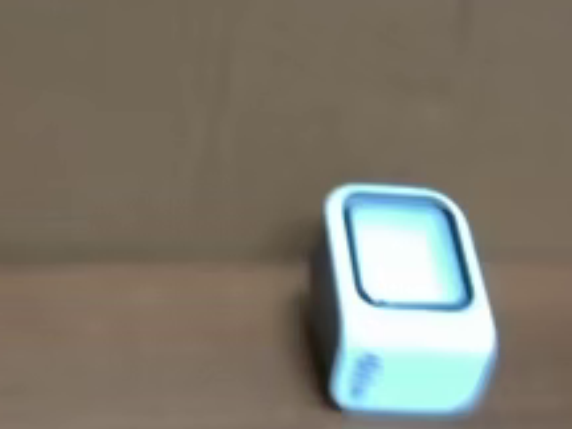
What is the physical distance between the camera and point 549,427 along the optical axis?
0.55 meters

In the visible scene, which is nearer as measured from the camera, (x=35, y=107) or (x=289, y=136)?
(x=35, y=107)

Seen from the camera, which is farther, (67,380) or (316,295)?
(316,295)

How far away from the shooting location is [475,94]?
62.7 cm

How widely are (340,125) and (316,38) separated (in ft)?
0.22

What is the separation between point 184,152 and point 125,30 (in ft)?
0.30

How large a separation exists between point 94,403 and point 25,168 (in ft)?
0.55

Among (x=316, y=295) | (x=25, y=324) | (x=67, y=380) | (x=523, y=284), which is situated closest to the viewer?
(x=67, y=380)

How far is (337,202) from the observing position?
0.55 metres

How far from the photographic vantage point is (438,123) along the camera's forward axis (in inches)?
24.87

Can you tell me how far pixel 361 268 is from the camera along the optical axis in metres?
0.53

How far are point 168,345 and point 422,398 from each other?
6.12 inches

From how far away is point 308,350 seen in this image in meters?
0.57

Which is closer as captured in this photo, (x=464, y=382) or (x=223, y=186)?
(x=464, y=382)

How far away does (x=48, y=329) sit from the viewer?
0.53 m

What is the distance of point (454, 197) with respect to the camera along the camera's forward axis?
669 millimetres

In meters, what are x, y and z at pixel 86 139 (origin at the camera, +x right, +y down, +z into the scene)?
(-0.130, -0.050, 0.555)

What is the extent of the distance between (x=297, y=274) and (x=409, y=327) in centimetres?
14.6

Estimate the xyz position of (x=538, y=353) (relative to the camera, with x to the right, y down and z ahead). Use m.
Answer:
(0.163, 0.094, 0.615)

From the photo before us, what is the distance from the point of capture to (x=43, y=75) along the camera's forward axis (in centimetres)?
52.4

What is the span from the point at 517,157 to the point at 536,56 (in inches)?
2.93

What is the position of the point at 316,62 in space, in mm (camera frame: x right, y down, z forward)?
(16, -95, 578)

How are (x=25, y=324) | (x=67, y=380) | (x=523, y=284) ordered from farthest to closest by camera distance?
(x=523, y=284)
(x=25, y=324)
(x=67, y=380)
